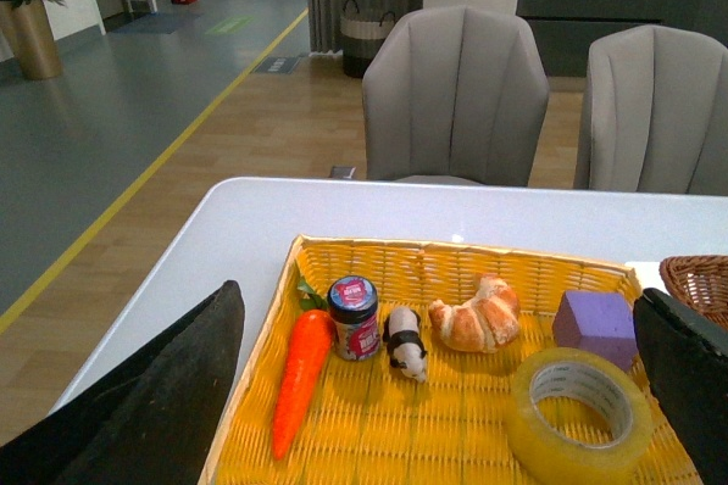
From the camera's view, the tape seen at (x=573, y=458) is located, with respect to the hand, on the right.
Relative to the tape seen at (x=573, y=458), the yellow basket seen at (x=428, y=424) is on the left in the image.
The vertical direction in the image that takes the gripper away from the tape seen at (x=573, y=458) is up.
